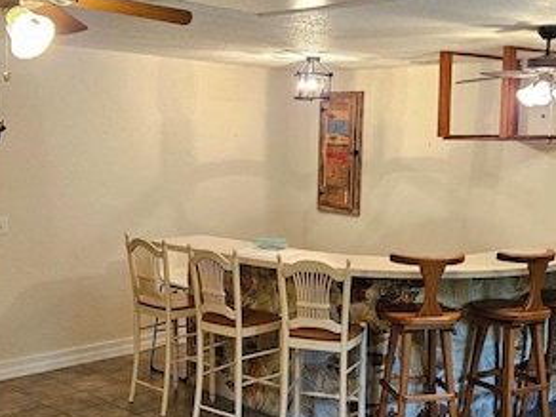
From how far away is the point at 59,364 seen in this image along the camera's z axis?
5914 mm

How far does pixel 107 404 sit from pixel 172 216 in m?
1.90

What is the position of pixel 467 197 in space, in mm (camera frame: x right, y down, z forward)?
(1499, -90, 6141)

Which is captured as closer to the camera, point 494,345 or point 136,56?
point 494,345

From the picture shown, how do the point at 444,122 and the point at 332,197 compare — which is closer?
the point at 444,122

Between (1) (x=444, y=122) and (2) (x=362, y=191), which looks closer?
(1) (x=444, y=122)

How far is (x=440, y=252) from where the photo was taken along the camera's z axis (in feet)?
20.8

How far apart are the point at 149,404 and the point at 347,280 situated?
189cm

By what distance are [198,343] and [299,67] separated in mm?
2966

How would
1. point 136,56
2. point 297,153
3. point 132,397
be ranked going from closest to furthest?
point 132,397
point 136,56
point 297,153

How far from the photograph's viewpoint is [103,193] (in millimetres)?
6089

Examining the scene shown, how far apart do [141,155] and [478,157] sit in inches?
104

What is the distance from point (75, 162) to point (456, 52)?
9.38 feet

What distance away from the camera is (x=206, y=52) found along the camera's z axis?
5861mm

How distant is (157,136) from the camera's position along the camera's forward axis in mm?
6369

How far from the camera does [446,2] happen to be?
358 cm

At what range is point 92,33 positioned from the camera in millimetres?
4951

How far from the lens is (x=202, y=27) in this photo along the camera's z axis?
4598mm

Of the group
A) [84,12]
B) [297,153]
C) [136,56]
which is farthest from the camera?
[297,153]

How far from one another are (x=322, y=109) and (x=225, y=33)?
2.44 meters

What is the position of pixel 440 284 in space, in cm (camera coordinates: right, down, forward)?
(93, 43, 442)

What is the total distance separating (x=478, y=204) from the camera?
6.07 m

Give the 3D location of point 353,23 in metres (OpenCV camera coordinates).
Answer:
(0.41, -1.00, 4.25)
